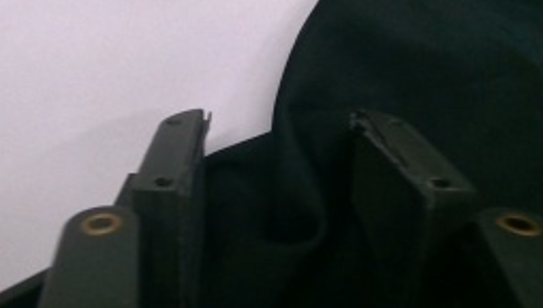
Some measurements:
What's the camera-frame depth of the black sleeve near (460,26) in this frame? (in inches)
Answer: 4.6 inches
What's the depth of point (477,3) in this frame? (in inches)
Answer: 4.8 inches
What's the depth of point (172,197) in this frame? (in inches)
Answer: 2.7 inches
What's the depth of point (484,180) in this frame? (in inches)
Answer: 4.0 inches
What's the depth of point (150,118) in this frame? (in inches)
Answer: 4.7 inches
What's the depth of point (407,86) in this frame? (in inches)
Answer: 4.2 inches
